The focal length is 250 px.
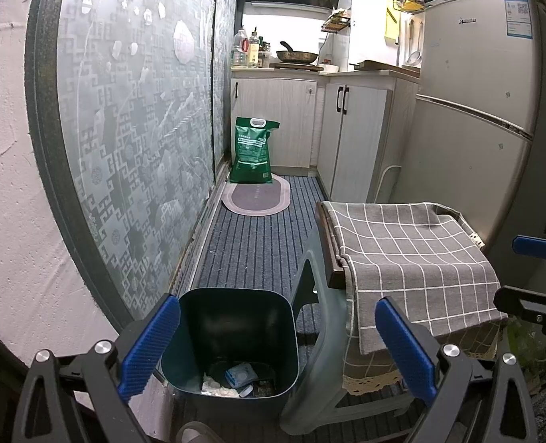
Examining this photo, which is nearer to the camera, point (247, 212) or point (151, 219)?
point (151, 219)

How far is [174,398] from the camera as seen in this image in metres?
0.463

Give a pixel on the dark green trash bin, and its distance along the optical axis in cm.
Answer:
(234,362), 57.6 cm

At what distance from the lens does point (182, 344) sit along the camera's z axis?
0.425 metres

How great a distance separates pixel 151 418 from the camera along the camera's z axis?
0.318 meters

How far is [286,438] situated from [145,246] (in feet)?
1.839

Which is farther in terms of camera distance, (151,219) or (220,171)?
(220,171)

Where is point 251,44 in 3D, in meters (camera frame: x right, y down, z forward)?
(-0.136, -1.130, 1.255)

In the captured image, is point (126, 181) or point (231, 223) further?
point (231, 223)

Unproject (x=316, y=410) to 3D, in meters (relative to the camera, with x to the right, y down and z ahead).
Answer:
(0.080, 0.346, 0.346)

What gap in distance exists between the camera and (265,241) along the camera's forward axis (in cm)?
106.4

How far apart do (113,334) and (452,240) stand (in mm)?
571

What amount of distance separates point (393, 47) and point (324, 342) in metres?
1.712

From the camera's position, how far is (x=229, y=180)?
1543mm

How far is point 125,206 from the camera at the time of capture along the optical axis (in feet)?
1.320

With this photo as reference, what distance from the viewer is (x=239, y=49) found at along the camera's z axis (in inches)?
49.21

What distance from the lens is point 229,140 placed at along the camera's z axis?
1690mm

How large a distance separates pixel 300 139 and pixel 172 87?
1.121 metres
